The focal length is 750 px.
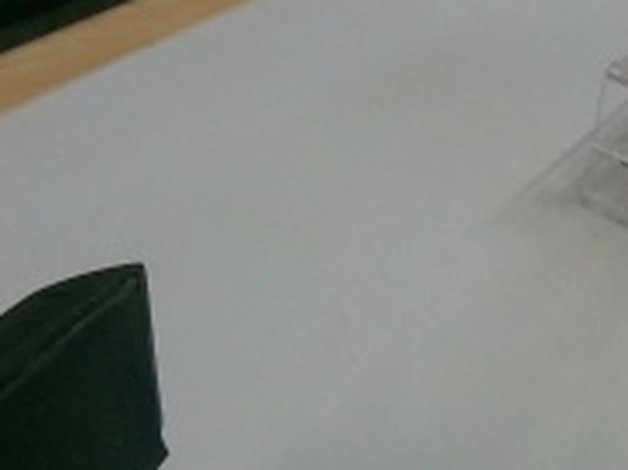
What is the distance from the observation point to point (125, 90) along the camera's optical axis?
44.3 cm

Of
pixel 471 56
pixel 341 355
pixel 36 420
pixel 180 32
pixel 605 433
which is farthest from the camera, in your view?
pixel 180 32

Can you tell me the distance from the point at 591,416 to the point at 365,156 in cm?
17.9

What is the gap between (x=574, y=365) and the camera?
269 mm

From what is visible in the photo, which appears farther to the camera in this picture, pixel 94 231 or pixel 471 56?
pixel 471 56

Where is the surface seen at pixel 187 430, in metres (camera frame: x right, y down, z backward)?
(-0.043, 0.069, -0.271)

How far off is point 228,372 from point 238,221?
0.086 metres

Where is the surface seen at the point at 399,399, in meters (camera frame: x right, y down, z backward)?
(0.032, 0.060, -0.268)

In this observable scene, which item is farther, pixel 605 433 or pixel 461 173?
pixel 461 173

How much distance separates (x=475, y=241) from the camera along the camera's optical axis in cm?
32.4

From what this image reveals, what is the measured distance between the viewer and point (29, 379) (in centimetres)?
7.1

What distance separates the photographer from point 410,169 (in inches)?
14.37

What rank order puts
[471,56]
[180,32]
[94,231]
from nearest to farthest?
[94,231] → [471,56] → [180,32]

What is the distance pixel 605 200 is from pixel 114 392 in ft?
0.947

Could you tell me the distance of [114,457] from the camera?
0.084 m

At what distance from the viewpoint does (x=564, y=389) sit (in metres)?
0.261

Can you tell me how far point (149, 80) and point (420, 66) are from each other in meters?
0.154

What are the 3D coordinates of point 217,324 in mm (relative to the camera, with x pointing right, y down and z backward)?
(-37, 36, -306)

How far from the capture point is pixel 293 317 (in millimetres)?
304

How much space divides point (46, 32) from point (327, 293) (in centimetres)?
170.3

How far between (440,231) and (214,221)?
10.3 centimetres

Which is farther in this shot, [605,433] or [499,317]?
[499,317]

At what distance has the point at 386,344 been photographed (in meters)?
0.287
